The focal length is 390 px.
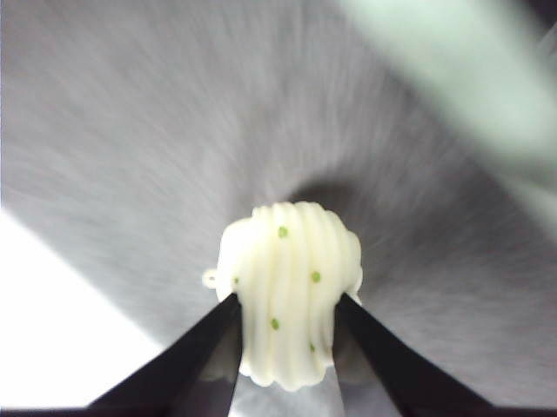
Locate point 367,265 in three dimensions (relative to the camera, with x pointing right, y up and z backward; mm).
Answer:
(35, -25, -168)

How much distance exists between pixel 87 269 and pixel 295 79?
123 millimetres

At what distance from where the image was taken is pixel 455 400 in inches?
2.64

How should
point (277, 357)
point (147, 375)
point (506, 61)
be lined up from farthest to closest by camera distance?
point (506, 61) > point (277, 357) > point (147, 375)

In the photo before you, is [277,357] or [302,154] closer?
[277,357]

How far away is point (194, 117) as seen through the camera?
16.1cm

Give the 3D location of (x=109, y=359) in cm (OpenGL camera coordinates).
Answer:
(-8.2, -7.1, -18.4)

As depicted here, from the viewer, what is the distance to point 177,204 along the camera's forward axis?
0.168 meters

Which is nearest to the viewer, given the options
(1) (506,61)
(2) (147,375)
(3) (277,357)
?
(2) (147,375)

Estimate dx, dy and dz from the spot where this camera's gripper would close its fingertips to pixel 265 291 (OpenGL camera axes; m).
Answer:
(-0.007, 0.005, 0.009)

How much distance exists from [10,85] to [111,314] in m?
0.107

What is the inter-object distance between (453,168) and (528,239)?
1.72 inches

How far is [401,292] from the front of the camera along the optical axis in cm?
17.0

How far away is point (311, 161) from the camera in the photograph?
16.1 centimetres

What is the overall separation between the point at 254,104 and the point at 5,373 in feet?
0.577

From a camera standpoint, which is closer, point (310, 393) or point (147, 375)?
point (147, 375)

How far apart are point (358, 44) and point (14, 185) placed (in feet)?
0.511

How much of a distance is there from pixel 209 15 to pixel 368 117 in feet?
0.241

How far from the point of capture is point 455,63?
145mm

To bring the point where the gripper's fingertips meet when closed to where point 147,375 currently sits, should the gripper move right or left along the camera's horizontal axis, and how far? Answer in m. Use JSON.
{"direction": "left", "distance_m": 0.027}

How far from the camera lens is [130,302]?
0.584 ft

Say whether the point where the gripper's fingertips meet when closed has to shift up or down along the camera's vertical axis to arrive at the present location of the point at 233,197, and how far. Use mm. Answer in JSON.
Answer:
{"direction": "up", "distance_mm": 34}

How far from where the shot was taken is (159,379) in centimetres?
7.5

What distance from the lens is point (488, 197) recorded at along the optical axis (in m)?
0.159

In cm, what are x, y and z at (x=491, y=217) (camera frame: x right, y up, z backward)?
(8.4, -0.4, -16.1)

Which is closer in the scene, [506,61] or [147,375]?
[147,375]

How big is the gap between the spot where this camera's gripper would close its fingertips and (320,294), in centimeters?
1.4
